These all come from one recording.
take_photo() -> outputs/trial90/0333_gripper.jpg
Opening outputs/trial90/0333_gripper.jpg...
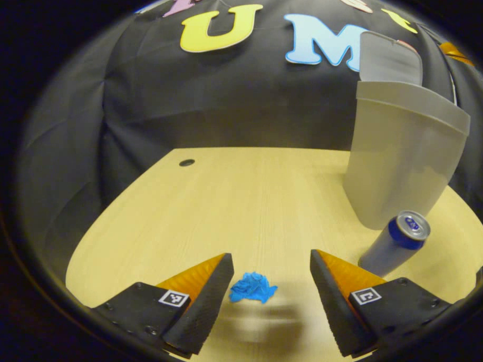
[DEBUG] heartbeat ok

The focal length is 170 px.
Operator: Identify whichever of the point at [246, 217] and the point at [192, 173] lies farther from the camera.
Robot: That's the point at [192, 173].
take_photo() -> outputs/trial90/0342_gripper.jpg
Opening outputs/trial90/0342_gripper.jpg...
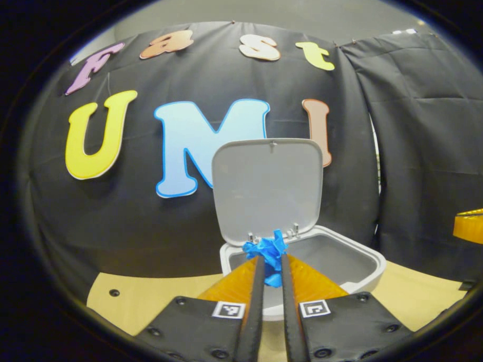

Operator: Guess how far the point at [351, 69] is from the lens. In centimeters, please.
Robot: It's about 59.7 cm away.
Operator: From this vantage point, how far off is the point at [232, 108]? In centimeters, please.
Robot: Somewhere near 50.5 cm.
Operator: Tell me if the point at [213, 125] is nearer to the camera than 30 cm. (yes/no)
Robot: No
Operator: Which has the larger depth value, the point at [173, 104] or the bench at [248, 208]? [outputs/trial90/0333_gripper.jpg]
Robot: I think the point at [173, 104].
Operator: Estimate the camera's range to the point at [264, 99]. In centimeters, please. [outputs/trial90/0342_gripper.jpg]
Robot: Roughly 53.3 cm from the viewpoint.
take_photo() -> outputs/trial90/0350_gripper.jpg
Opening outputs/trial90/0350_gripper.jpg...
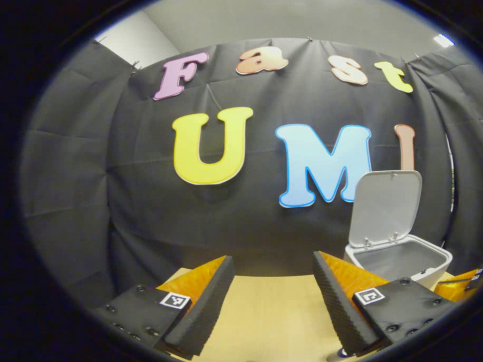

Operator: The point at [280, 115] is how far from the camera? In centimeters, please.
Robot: Looks like 56.8 cm.
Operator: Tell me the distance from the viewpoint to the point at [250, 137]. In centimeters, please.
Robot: Around 59.0 cm.
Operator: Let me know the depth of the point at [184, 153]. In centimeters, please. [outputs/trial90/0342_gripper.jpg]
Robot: That's 48.7 cm.
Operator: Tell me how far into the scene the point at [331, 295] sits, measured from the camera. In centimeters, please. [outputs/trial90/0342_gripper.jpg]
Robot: About 6.2 cm from the camera.
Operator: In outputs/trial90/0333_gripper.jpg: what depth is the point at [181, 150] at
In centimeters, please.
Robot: The point at [181, 150] sits about 69.0 cm away.
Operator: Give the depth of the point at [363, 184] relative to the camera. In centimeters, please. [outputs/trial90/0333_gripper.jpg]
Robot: 26.8 cm.
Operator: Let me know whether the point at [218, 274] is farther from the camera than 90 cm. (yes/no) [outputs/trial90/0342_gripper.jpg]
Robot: No
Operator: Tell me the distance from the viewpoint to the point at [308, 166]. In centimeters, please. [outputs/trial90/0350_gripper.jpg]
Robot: 55.0 cm from the camera.
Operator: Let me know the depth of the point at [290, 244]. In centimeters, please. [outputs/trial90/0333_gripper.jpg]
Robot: About 25.9 cm from the camera.
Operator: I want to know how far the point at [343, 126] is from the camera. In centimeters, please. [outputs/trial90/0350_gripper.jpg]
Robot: The depth is 52.8 cm.
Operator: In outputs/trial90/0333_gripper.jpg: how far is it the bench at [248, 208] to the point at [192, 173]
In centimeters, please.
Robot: Roughly 24.3 cm in a straight line.
